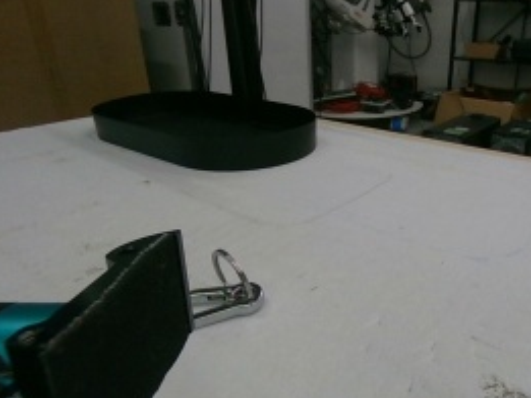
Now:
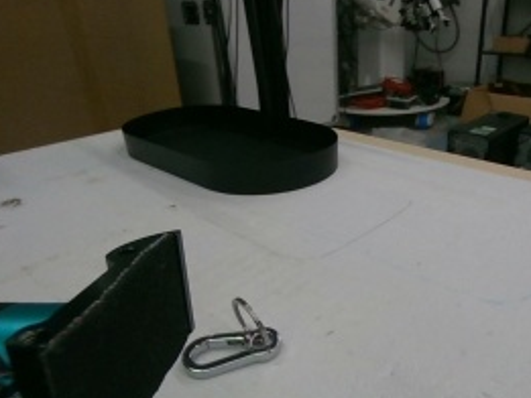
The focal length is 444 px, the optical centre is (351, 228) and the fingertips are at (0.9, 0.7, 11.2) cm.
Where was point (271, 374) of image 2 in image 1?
[255, 326]
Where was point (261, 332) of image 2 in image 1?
[243, 285]
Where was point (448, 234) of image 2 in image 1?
[430, 201]
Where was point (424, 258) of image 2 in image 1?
[406, 222]
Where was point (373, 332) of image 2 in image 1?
[358, 286]
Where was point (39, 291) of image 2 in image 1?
[3, 257]
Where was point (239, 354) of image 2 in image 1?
[219, 307]
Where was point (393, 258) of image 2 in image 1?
[376, 223]
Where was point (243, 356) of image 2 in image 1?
[223, 309]
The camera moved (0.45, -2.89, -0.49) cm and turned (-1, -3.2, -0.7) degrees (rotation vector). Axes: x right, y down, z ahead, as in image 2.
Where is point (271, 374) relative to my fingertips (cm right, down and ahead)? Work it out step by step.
Match in image 1: (255, 326)
Lens distortion: small
Corrected for the turn = (255, 326) rotated by (1, 3.2, 0.7) degrees = (280, 316)
Disparity in y = 316 - 374 = -58 px
Pixels from centre = 316 - 228 = 88 px
Depth = (focal length × move down - pixels from centre × move ahead) / disparity = (444 × (-2.89) - 88 × (-0.49)) / (-58) = (-1283.16 - (-43.12)) / (-58) = -1240.04 / (-58) = 21.4 cm
Right of the camera = (x - centre x) × depth / focal length = (271 - 351) × 21.4 / 444 = -3.9 cm
Down from the camera = (y - centre y) × depth / focal length = (374 - 228) × 21.4 / 444 = 7.0 cm
From the fingertips = (right, down, depth) - fingertips = (-3.9, 7.0, 21.4) - (0.9, 0.7, 11.2) = (-4.8, 6.3, 10.2) cm
Is that point where the fingertips would close? no
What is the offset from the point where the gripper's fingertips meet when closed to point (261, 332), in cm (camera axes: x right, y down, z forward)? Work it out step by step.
Match in image 1: (243, 285)
Lens distortion: small
Corrected for the turn = (243, 285) rotated by (1, 3.2, 0.7) degrees = (269, 275)
Disparity in y = 275 - 332 = -57 px
Pixels from centre = 275 - 228 = 47 px
Depth = (focal length × move down - pixels from centre × move ahead) / disparity = (444 × (-2.89) - 47 × (-0.49)) / (-57) = (-1283.16 - (-23.03)) / (-57) = -1260.13 / (-57) = 22.1 cm
Right of the camera = (x - centre x) × depth / focal length = (261 - 351) × 22.1 / 444 = -4.5 cm
Down from the camera = (y - centre y) × depth / focal length = (332 - 228) × 22.1 / 444 = 5.2 cm
From the fingertips = (right, down, depth) - fingertips = (-4.5, 5.2, 22.1) - (0.9, 0.7, 11.2) = (-5.4, 4.5, 10.9) cm
Is that point where the fingertips would close? no
